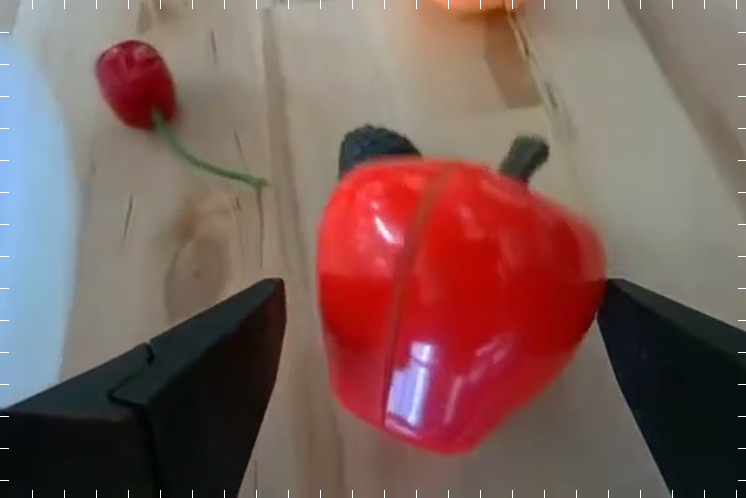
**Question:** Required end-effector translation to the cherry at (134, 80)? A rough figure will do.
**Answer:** left 9 centimeters, up 4 centimeters, forward 6 centimeters

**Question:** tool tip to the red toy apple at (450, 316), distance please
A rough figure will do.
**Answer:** 3 centimeters

